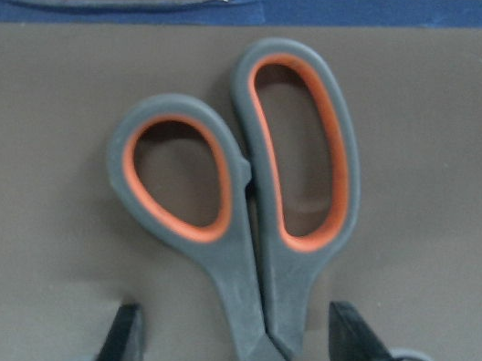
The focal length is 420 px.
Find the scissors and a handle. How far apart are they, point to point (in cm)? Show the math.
Scissors: at (267, 315), depth ~ 14.2 cm
Handle: at (288, 273), depth ~ 14.1 cm
Gap across the image ~ 1.6 cm
Depth gap = 14.2 - 14.1 = 0.1 cm
Straight-line distance = sqrt(gap across the image**2 + depth gap**2) = sqrt(1.6**2 + 0.1**2) = 1.6 cm
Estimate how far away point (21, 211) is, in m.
0.14
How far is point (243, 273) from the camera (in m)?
0.14
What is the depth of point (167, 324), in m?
0.15
